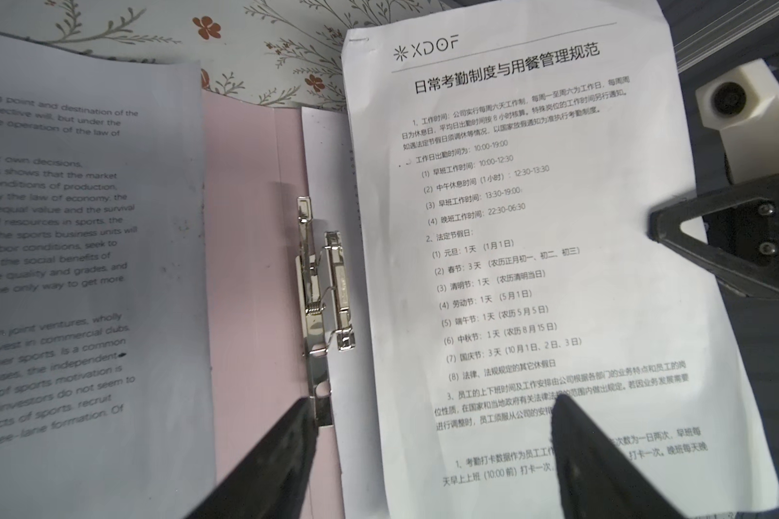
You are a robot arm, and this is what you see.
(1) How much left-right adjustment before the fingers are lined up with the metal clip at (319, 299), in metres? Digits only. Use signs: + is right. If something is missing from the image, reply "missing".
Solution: -0.069
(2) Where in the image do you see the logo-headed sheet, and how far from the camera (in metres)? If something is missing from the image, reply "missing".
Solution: (521, 238), 0.197 m
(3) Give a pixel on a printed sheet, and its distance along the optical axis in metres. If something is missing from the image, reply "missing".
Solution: (65, 264), 0.153 m
